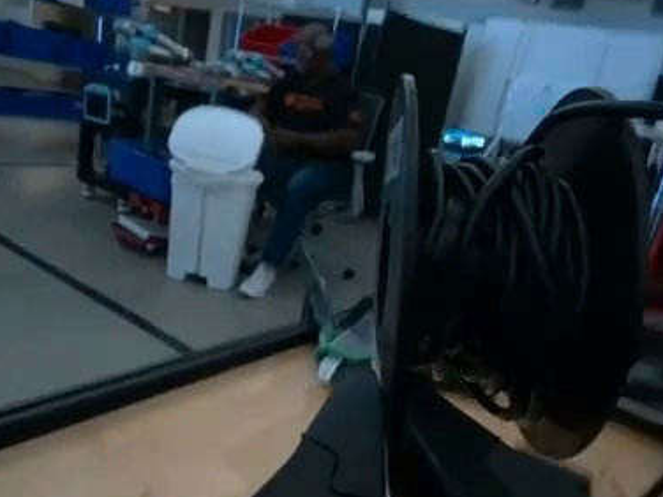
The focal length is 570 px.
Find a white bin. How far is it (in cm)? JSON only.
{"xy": [217, 133], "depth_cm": 266.6}
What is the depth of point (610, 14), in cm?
423.4
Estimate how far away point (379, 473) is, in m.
0.066
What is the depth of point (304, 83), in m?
3.089
